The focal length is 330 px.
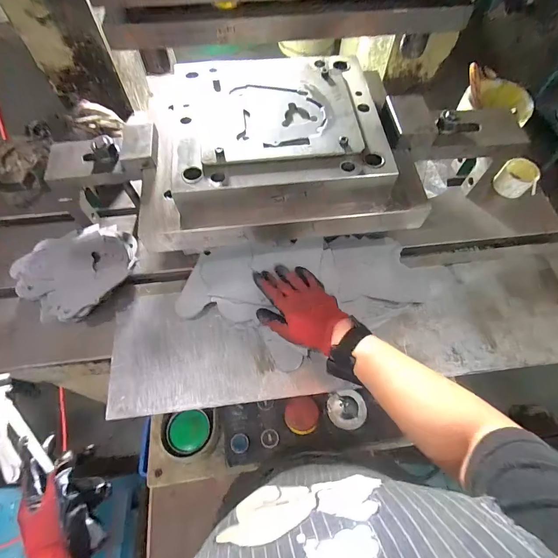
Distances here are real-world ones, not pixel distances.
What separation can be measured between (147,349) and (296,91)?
488mm

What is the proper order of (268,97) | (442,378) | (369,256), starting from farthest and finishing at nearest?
(369,256)
(268,97)
(442,378)

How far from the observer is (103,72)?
73.3 cm

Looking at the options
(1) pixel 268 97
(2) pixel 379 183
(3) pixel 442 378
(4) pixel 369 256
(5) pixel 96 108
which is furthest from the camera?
(5) pixel 96 108

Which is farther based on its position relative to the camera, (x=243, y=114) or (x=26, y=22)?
(x=26, y=22)

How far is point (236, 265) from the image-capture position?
1.922 feet

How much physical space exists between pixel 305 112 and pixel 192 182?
0.21m

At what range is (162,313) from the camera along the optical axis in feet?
1.86

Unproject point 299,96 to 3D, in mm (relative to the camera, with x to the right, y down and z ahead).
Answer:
(33, -294, 536)

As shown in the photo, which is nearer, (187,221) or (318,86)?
(187,221)

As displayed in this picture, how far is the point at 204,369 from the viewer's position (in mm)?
547

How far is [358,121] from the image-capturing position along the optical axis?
512 mm

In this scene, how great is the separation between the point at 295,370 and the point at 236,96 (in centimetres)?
45.1

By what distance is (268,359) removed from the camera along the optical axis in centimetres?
54.6

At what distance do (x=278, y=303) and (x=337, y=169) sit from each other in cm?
21.0

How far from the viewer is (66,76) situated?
2.375ft

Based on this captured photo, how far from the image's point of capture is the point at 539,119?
6.693 ft

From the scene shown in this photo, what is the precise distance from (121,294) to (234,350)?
23.7 cm

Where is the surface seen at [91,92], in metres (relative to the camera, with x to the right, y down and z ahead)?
(-0.431, -0.429, 0.766)

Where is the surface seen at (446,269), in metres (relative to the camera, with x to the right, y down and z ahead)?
(0.311, -0.017, 0.617)

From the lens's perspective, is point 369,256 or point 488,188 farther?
point 488,188

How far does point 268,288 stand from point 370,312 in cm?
18.8

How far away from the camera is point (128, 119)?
31.47 inches
